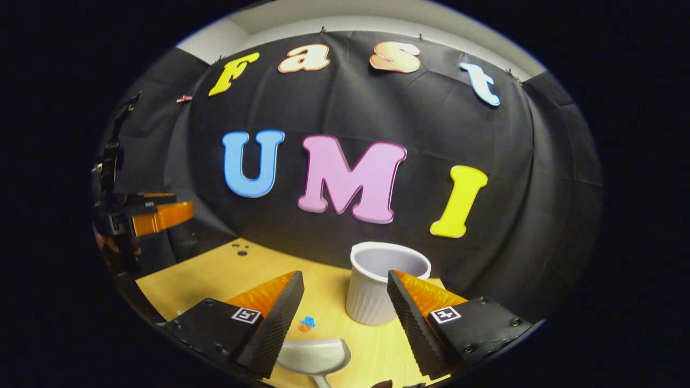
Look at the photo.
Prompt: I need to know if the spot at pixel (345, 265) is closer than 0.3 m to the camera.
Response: no

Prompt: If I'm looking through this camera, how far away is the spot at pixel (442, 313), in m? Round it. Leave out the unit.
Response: 0.06

